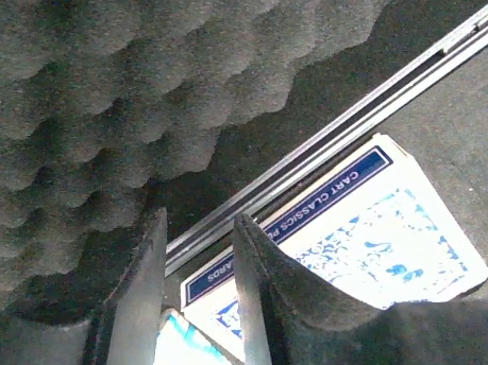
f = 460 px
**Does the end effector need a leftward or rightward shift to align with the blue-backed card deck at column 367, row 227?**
right

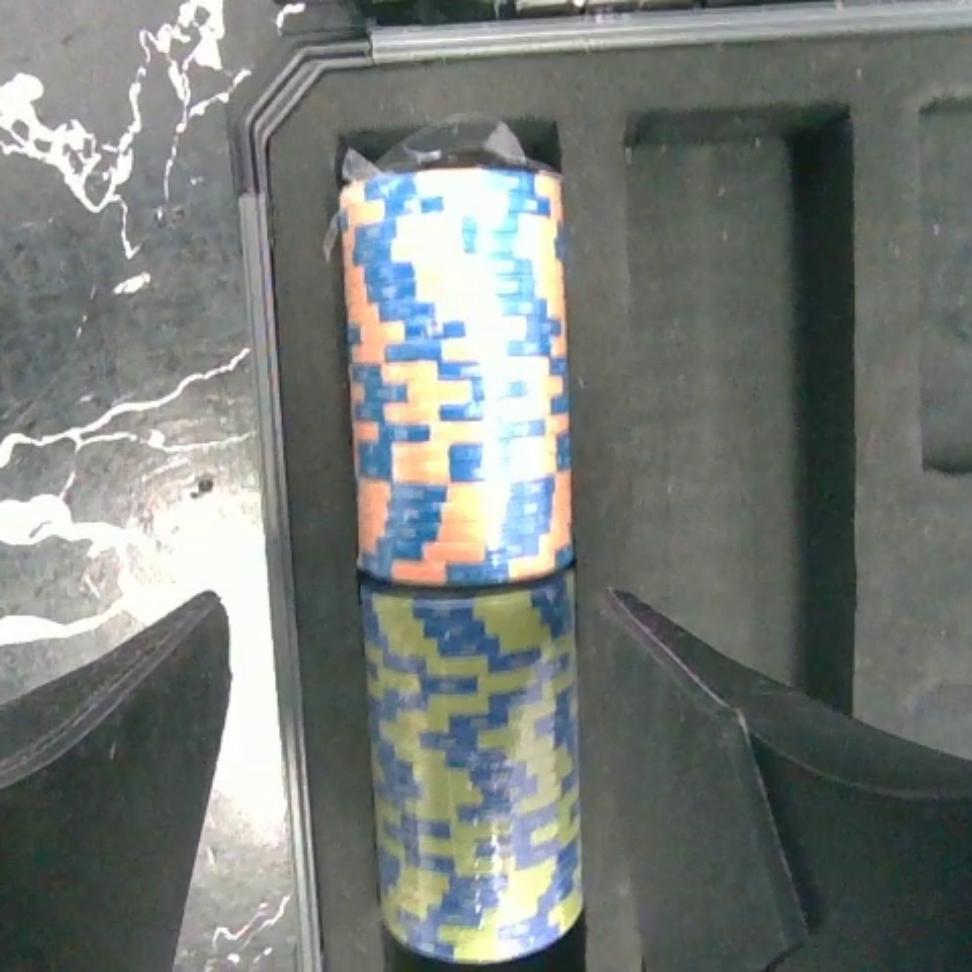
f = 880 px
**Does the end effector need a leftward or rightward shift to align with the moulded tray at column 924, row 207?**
right

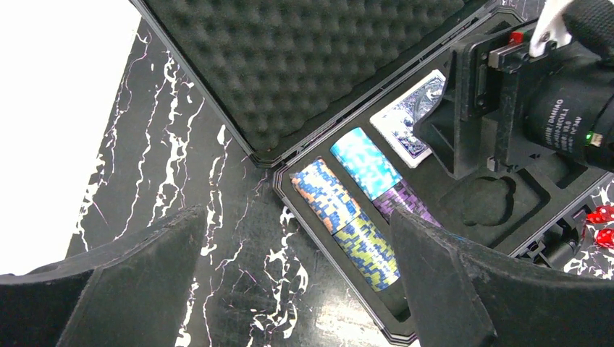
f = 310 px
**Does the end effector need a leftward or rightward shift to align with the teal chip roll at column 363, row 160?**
right

